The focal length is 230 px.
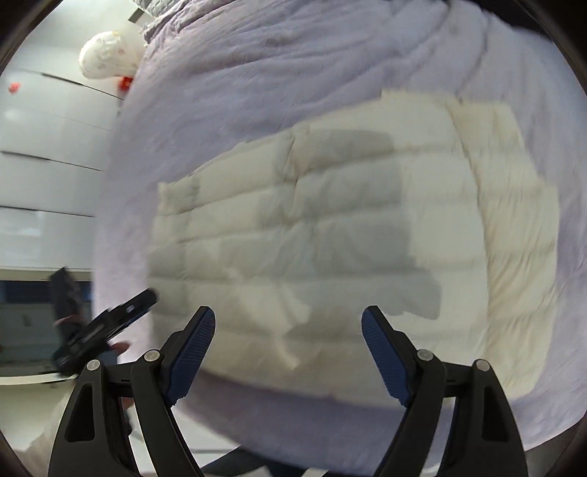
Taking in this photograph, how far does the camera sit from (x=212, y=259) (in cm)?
27.8

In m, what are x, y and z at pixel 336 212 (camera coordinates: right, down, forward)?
(0.045, -0.035, 0.203)

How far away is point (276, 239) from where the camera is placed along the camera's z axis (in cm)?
23.3

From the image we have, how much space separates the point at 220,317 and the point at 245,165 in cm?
19.0

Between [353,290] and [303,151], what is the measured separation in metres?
0.152

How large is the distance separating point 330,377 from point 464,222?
7.12 inches

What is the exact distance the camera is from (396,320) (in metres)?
0.167

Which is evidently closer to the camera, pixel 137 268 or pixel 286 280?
pixel 286 280

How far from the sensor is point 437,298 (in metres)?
0.151

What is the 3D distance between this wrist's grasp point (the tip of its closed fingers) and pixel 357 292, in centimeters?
8.2

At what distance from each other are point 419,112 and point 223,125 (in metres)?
0.284

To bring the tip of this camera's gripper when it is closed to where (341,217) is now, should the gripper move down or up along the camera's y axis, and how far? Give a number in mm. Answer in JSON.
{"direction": "up", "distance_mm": 66}

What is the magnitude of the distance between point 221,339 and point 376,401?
0.624 ft

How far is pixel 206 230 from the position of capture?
11.43 inches

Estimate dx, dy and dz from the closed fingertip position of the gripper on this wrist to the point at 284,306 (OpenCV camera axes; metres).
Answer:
(-0.005, 0.019, 0.088)

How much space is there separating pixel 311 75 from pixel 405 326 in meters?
0.319

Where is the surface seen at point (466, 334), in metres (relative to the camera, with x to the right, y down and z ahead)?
(0.149, 0.071, 0.134)

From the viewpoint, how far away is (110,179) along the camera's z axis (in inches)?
23.11

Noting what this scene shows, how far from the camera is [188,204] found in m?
0.314

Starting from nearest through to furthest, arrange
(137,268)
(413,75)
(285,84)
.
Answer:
1. (413,75)
2. (285,84)
3. (137,268)

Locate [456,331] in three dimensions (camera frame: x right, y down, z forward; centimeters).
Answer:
(13.9, 6.8, 14.0)

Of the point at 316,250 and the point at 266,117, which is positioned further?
the point at 266,117

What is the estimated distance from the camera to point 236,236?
261 mm

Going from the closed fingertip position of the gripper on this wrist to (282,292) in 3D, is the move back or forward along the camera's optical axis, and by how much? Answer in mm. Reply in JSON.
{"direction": "forward", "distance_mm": 92}

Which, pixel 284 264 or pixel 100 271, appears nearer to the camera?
pixel 284 264

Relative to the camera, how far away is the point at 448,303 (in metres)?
0.146

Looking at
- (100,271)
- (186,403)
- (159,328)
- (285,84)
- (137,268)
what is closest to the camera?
(285,84)
